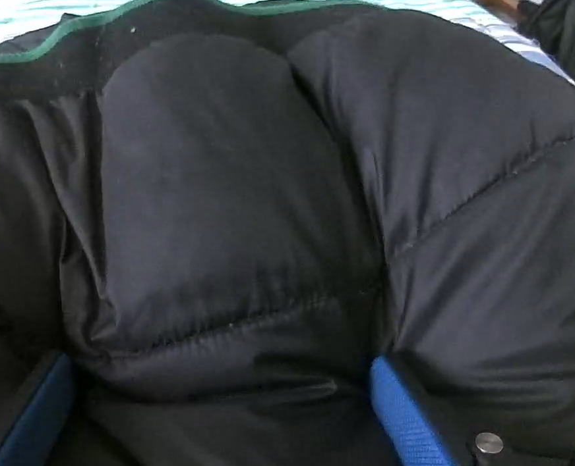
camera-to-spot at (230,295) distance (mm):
93
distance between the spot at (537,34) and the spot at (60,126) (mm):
1838
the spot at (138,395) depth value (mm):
94
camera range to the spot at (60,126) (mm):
108
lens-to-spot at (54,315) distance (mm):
98
